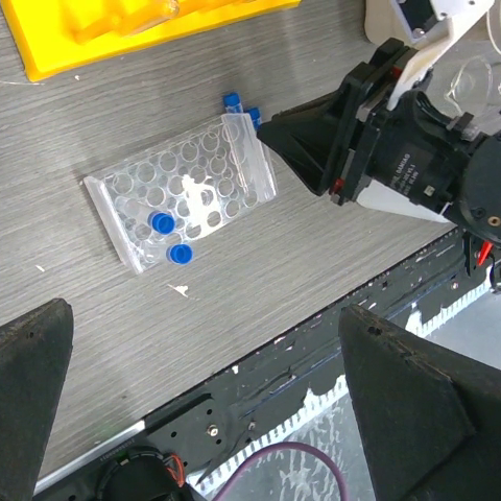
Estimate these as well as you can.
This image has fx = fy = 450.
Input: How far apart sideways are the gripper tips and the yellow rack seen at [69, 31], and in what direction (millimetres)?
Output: Left by 89 mm.
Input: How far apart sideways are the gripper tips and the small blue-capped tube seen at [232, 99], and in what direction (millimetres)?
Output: Right by 19 mm.
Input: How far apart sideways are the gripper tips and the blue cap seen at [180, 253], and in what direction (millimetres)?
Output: Left by 18 mm.
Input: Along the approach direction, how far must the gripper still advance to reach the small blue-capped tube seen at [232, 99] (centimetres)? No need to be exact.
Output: 25 cm.
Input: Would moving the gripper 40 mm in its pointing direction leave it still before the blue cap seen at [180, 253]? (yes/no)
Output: Yes.
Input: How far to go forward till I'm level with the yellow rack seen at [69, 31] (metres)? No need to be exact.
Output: 0.21 m.
